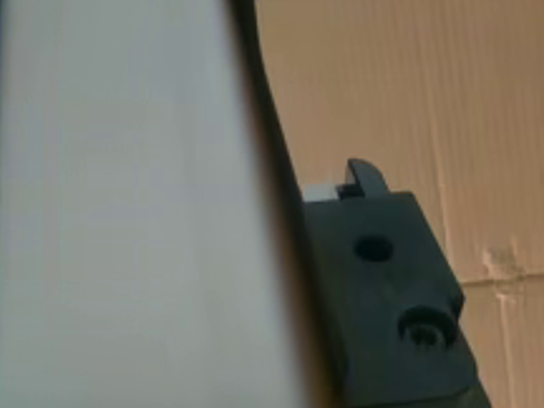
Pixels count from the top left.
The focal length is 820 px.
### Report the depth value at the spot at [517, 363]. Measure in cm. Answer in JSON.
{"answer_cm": 78.2}

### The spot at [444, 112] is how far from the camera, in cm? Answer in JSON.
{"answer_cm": 73.3}

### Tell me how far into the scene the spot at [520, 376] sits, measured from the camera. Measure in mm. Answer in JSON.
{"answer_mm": 784}

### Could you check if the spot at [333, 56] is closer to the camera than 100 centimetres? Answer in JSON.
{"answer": true}

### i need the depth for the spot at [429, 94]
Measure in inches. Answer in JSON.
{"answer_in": 28.8}

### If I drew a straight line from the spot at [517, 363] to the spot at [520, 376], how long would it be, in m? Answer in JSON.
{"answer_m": 0.013}

